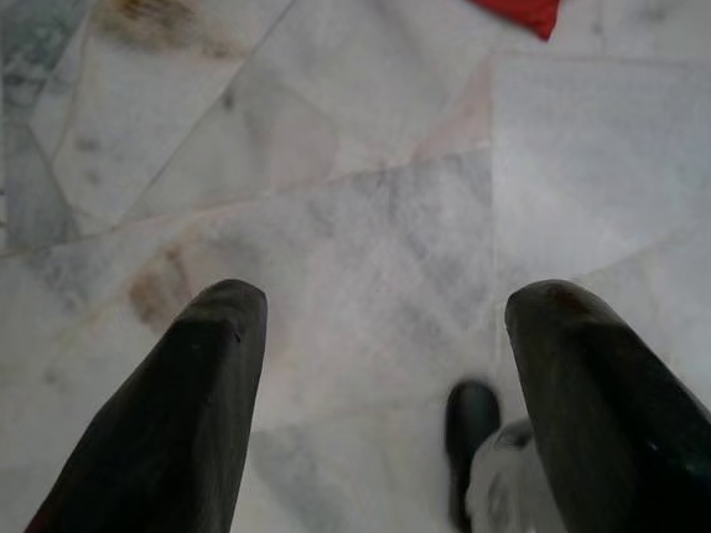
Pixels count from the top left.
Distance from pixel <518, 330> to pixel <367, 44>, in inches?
26.5 in
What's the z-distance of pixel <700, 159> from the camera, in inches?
24.9 in
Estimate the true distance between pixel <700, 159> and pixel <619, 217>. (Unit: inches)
4.9 in
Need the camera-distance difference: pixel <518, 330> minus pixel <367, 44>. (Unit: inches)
-23.3 in
